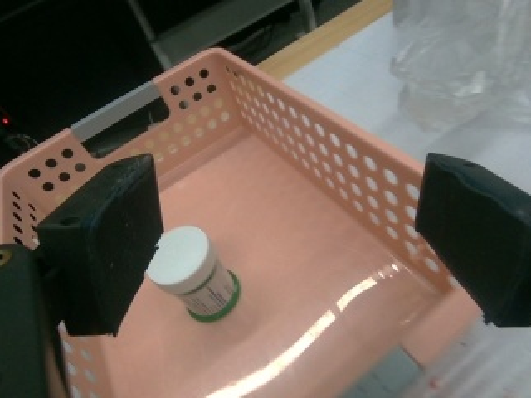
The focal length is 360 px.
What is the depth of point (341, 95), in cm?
35.7
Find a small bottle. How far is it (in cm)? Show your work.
Pixel: (188, 272)
Opposite edges: (174, 294), (215, 253)
Size in pixels = √((215 − 174)² + (294 − 253)²) = 58 px
True size ≈ 3.2 cm
Distance = focal length × true size / size in pixels = 360 × 3.2 / 58 = 19.9 cm
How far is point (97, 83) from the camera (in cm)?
159.0
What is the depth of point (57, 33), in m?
1.42
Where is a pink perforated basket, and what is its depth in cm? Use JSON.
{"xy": [296, 188], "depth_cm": 29.0}
